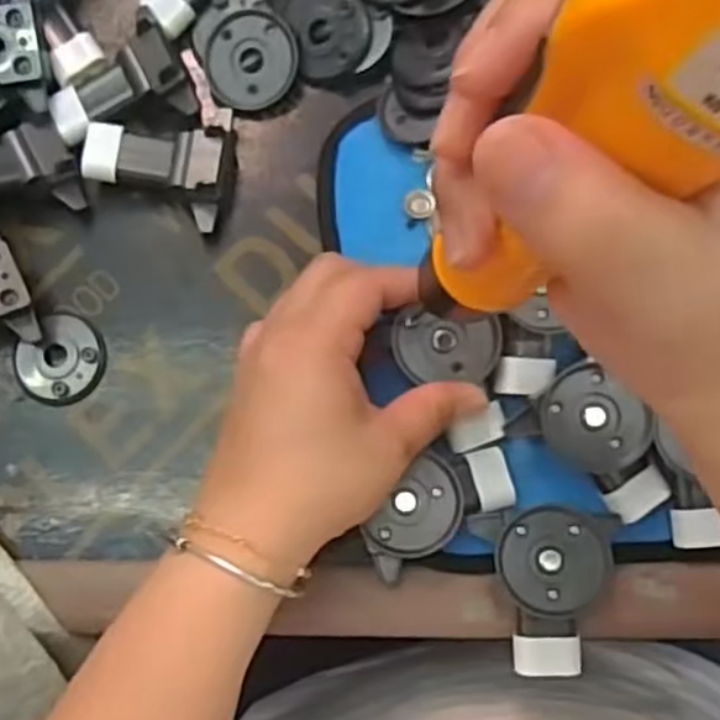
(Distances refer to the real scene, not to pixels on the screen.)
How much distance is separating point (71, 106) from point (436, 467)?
0.760 feet

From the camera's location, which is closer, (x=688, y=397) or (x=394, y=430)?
(x=688, y=397)

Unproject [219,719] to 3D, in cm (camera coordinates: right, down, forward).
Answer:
(-5.1, 13.0, 29.8)

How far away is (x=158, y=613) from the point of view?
278 mm

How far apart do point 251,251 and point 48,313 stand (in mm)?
99

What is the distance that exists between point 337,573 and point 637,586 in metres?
0.121

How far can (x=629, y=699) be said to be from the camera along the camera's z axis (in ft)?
1.309

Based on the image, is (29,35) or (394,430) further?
(29,35)

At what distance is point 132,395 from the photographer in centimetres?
37.6

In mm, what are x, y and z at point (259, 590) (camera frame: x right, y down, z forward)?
(-35, 80, 291)

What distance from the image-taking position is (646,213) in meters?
0.161

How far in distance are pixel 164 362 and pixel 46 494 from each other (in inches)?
3.16

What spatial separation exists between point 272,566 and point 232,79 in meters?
0.231

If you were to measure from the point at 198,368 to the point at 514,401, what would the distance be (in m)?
0.138

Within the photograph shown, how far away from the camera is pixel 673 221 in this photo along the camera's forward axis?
0.164 m

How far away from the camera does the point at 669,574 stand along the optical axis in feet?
1.170

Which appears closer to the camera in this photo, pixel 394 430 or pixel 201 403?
pixel 394 430

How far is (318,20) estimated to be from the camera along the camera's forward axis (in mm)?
395

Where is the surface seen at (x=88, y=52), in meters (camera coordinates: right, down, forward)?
(-0.127, -0.143, 0.394)

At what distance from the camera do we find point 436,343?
35.7 cm

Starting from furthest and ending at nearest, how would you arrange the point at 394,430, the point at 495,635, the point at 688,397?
the point at 495,635 → the point at 394,430 → the point at 688,397

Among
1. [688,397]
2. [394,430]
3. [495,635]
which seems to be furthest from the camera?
[495,635]

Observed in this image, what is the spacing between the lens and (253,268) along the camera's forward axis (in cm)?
39.2
